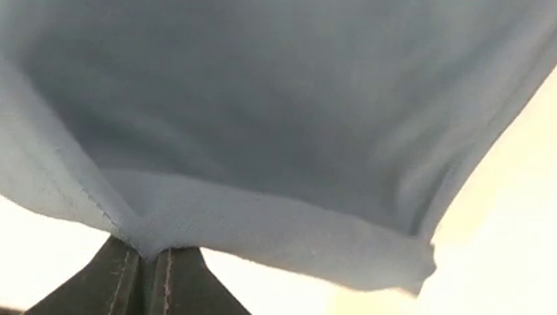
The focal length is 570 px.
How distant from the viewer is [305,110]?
9.96 inches

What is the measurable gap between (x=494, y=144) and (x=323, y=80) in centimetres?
7.7

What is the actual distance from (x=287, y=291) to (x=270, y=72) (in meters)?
0.119

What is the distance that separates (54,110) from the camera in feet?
0.795

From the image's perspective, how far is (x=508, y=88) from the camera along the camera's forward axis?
24.6cm

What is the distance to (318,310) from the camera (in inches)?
12.08

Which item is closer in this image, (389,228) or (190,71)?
(190,71)

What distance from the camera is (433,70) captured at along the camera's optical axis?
0.795 feet

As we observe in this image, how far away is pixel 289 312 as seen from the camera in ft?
1.008

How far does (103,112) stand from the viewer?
24.8 centimetres

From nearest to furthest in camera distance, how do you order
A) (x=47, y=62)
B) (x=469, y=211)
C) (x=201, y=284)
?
(x=201, y=284), (x=47, y=62), (x=469, y=211)

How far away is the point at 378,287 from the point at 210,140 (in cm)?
11.4

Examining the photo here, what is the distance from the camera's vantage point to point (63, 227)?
0.279 meters

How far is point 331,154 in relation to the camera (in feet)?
0.864

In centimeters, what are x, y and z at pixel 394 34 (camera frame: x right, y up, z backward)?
(4.4, 4.8, -23.6)

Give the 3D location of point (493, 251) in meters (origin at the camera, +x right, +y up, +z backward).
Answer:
(0.098, -0.044, -0.289)

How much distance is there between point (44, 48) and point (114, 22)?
0.111ft

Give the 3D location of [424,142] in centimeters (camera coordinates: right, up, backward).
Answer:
(5.9, 0.6, -25.7)

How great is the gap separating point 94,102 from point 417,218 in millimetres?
157

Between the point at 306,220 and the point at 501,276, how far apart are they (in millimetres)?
99

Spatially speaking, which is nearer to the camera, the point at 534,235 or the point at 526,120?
the point at 526,120

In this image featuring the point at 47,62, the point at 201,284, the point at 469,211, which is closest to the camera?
the point at 201,284

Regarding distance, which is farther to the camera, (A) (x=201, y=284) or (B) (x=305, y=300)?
(B) (x=305, y=300)
